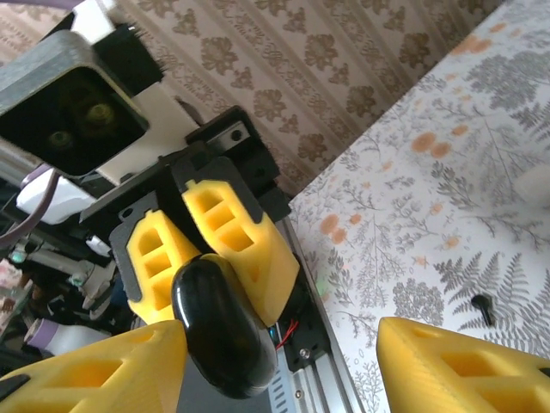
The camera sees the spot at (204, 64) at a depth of 621 mm.
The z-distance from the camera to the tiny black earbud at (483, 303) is 336 mm.
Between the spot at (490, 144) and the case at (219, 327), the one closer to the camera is the case at (219, 327).
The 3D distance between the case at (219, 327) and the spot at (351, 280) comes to 415 mm.
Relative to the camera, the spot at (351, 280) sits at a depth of 483 mm.
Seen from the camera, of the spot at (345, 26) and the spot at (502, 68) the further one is the spot at (345, 26).
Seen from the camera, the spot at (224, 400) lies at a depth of 529 mm.
